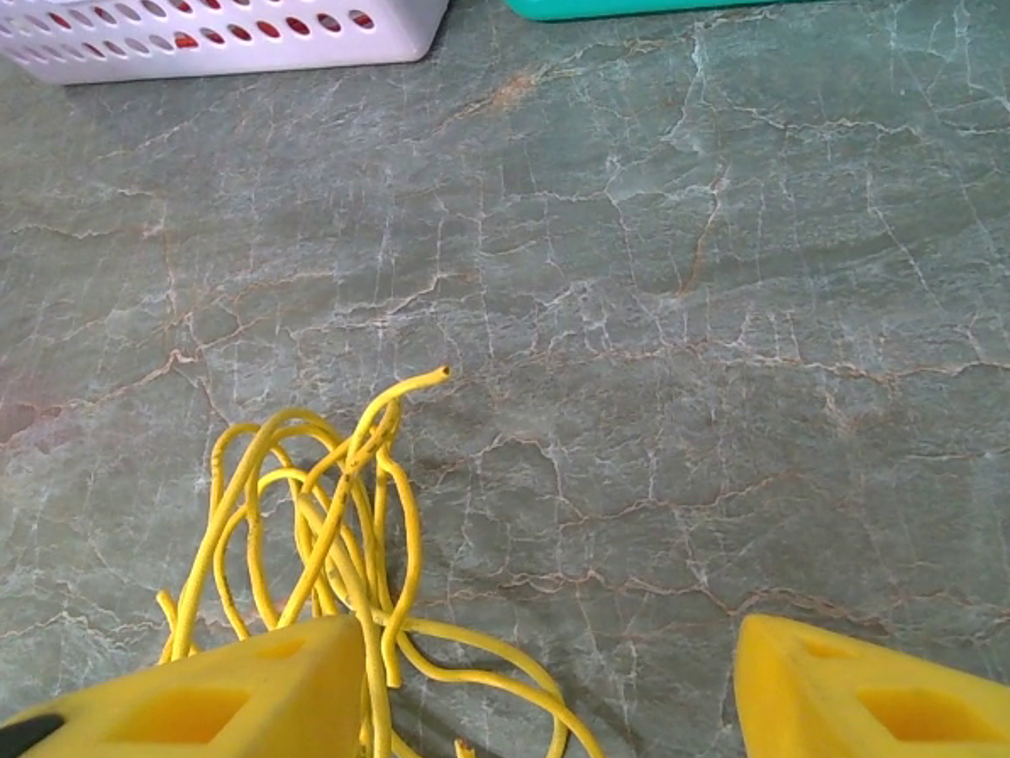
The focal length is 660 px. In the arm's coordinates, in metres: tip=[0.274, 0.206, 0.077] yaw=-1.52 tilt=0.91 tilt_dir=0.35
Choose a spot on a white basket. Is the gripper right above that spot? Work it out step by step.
White basket: at (65, 39)
Spot straight below the gripper: (652, 657)
Gap right in the image: about -0.231 m
Gap up in the image: about 0.249 m
Image right, in the arm's axes = (cos(yaw), sin(yaw)) = (cos(-1.52), sin(-1.52)) = (0.051, -0.999)
Image up, in the arm's axes = (-sin(yaw), cos(yaw)) = (0.999, 0.051)
Move = gap right * image right + gap up * image up = -0.231 * (0.051, -0.999) + 0.249 * (0.999, 0.051) = (0.237, 0.243) m
New position = tip + move = (0.274, 0.206) + (0.237, 0.243) = (0.511, 0.449) m
Distance to move = sqrt(0.237^2 + 0.243^2) = 0.339 m
Lined up (within 0.02 m)? 0.339 >= 0.02, so no
